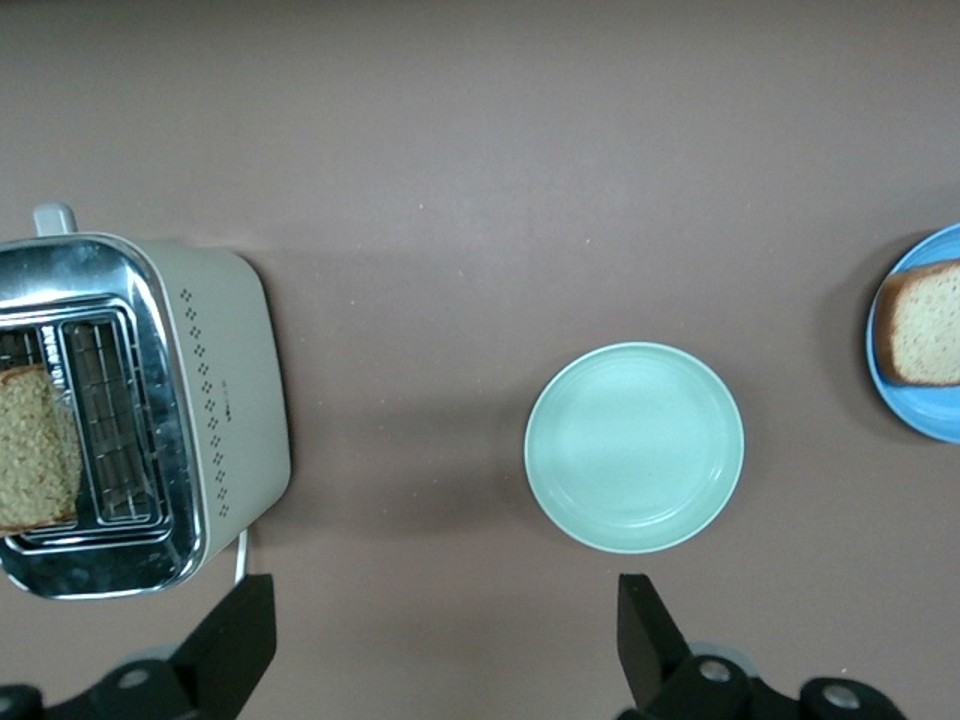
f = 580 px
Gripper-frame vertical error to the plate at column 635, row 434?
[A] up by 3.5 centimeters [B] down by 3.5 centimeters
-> [B]
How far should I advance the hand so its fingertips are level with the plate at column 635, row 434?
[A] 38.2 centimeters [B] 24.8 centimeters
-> [A]
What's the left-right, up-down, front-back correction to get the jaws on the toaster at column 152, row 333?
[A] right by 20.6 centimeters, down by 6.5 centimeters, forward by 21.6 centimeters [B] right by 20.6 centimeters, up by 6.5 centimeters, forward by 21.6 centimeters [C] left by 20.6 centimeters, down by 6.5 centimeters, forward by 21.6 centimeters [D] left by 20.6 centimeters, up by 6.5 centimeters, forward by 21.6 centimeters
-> [D]
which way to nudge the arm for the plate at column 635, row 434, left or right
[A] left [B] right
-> [B]
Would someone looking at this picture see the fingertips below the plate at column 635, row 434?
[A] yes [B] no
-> [A]
